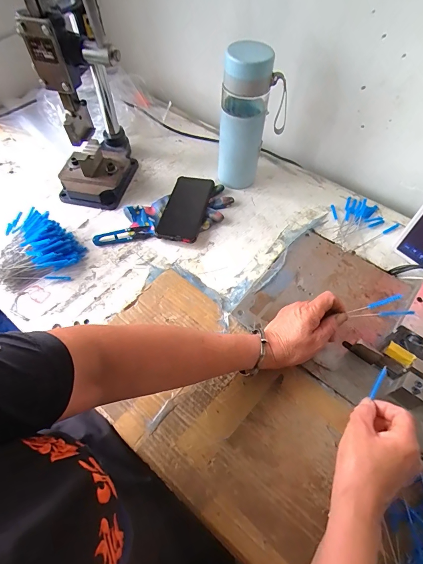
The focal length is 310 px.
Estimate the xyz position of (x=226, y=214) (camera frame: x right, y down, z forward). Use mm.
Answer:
(28, -128, 594)

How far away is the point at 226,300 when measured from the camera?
499mm

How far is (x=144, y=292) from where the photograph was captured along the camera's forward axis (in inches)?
19.49

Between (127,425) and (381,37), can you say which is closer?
(127,425)

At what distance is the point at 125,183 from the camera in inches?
24.20

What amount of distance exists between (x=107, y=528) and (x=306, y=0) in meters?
0.736

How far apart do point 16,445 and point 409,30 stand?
0.699m

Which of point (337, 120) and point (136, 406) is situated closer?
point (136, 406)

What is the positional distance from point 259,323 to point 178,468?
0.216 meters

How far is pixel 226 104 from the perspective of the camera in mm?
528

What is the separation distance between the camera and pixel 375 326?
469mm

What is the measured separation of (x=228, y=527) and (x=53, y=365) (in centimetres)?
26.5

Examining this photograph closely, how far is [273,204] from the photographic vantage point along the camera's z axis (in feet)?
1.997

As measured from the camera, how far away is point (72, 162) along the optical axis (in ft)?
1.919

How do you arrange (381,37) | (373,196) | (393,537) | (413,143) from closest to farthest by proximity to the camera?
1. (393,537)
2. (381,37)
3. (413,143)
4. (373,196)

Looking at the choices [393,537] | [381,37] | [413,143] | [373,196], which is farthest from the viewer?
[373,196]

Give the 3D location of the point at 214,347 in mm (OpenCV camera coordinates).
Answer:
(3, 72, 345)

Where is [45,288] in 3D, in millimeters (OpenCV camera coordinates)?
(-265, 10, 503)

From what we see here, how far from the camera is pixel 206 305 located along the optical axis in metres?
0.489

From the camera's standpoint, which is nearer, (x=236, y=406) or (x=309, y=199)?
(x=236, y=406)

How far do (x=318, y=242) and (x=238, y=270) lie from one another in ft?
0.495

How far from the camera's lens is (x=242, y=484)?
363 millimetres

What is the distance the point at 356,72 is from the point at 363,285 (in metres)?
0.363
